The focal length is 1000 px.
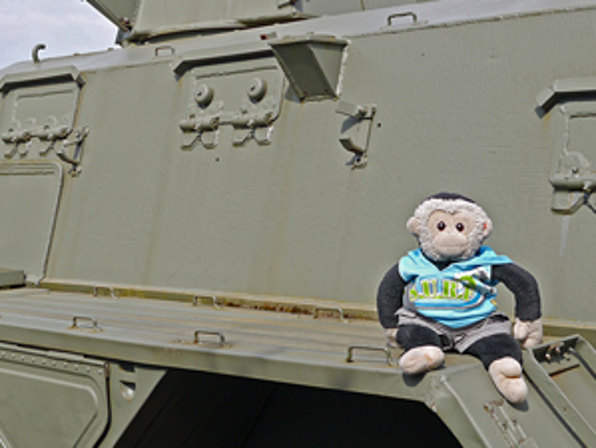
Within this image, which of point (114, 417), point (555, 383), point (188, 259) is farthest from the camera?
point (188, 259)

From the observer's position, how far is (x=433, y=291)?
271cm

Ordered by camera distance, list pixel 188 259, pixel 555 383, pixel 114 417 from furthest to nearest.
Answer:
pixel 188 259 → pixel 114 417 → pixel 555 383

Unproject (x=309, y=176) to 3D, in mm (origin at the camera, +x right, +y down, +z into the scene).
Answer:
(45, -176, 3713)

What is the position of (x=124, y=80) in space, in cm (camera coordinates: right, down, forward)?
(-77, -64, 452)

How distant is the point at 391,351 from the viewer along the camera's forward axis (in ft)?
8.70

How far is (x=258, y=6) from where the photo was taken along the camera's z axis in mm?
4899

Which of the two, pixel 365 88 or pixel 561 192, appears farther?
pixel 365 88

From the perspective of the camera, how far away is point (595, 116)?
2990 mm

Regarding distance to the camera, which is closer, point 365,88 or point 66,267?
point 365,88

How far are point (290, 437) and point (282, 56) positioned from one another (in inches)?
54.3

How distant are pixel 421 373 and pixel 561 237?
0.82m

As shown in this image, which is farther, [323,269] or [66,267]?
[66,267]

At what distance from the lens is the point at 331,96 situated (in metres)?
3.74

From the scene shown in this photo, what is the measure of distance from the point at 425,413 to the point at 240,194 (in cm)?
123

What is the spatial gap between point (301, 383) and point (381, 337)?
0.50m

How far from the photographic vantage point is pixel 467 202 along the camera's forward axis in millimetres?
2773

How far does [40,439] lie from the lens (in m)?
3.40

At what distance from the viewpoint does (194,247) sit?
4006mm

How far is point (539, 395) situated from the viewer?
2.57 meters

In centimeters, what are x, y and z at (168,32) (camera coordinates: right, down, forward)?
(-65, -96, 510)

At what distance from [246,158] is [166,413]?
118 centimetres

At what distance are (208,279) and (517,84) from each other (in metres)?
1.43
